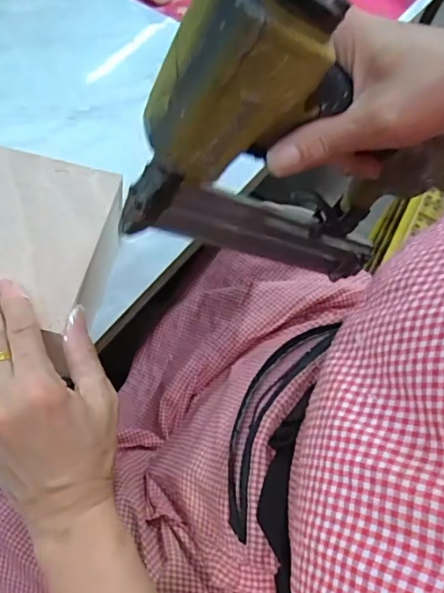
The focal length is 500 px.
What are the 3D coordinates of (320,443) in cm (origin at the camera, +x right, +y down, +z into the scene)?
(3.7, 5.8, 19.8)

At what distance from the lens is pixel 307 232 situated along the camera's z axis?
1.258ft

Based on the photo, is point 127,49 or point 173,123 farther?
point 127,49

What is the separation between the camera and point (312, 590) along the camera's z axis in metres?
0.170

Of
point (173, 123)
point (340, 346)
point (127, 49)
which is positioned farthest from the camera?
point (127, 49)

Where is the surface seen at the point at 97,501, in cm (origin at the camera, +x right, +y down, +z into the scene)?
(-7.2, 11.9, 27.1)

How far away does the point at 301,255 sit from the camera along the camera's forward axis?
0.399 meters

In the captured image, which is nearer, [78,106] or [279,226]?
[279,226]

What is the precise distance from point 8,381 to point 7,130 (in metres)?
0.332

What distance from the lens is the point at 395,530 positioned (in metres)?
0.156

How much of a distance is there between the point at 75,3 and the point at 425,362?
25.09 inches

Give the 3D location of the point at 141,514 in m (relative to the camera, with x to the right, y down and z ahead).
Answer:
(-0.066, 0.177, 0.384)

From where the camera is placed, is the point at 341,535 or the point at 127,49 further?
the point at 127,49

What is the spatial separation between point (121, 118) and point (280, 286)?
0.241 m

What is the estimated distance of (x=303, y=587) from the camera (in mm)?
176

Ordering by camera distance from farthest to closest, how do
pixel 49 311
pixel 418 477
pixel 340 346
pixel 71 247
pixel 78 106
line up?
pixel 78 106 → pixel 71 247 → pixel 49 311 → pixel 340 346 → pixel 418 477

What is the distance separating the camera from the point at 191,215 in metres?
0.326

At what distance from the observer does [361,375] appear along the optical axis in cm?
20.6

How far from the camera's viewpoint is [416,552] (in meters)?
0.149

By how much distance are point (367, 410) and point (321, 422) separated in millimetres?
21

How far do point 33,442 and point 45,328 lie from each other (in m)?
0.076

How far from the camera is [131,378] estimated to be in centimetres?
58.5

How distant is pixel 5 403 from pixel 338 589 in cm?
18.4
